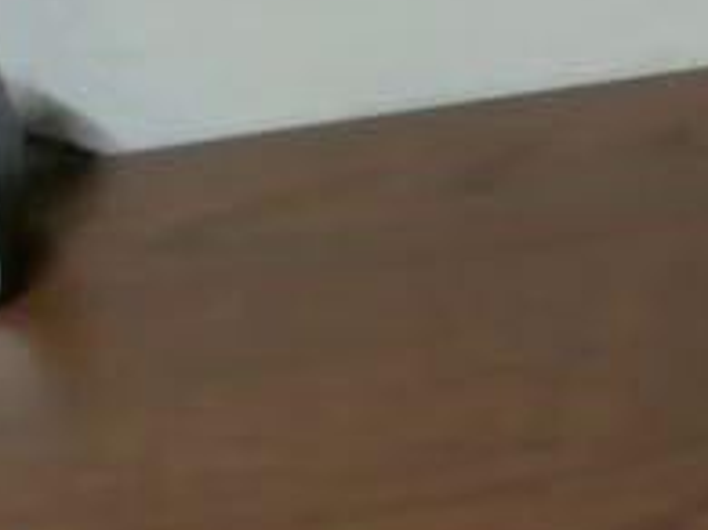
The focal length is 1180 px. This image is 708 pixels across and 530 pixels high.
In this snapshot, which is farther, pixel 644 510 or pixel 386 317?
pixel 386 317

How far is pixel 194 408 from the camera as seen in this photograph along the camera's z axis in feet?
1.411

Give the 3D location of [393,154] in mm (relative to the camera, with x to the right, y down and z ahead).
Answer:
(21, -53, 575)

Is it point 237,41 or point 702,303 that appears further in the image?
point 237,41

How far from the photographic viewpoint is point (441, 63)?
0.600 metres

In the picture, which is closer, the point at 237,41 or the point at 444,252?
the point at 444,252

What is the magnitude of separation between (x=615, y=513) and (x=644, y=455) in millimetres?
26

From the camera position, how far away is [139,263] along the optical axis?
1.740 ft

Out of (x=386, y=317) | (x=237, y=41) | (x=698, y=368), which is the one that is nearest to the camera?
(x=698, y=368)

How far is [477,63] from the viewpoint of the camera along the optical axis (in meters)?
0.599

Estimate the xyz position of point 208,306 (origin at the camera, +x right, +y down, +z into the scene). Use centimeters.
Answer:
(-5.4, 1.6, 48.8)

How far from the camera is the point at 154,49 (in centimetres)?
60.6

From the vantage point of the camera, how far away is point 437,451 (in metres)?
0.379

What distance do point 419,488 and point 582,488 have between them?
0.051 m

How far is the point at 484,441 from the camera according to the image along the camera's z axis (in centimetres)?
37.7

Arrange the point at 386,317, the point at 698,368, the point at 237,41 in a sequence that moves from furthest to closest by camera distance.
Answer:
the point at 237,41, the point at 386,317, the point at 698,368

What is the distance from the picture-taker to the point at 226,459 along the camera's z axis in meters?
0.401

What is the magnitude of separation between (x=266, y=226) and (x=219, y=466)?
6.34 inches

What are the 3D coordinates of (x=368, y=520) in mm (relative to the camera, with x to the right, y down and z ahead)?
(6, 76, 358)

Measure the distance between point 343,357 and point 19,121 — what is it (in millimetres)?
272

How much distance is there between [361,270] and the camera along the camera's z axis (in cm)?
48.8

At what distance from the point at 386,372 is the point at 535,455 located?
0.248ft

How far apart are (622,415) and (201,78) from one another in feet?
1.054
